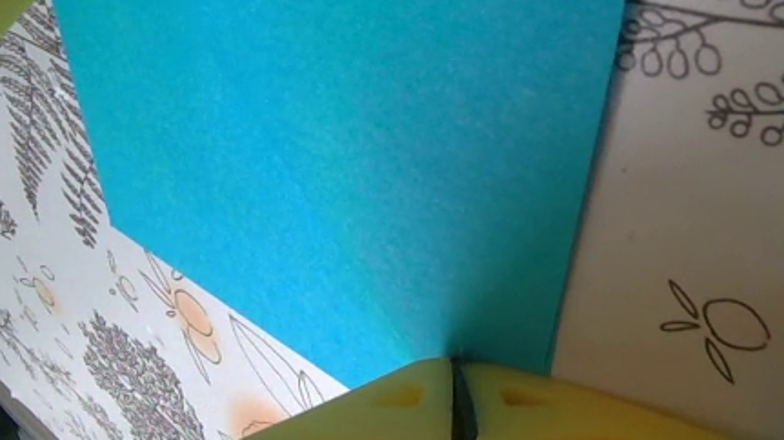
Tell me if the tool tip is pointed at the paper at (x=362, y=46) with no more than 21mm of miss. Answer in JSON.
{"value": false}

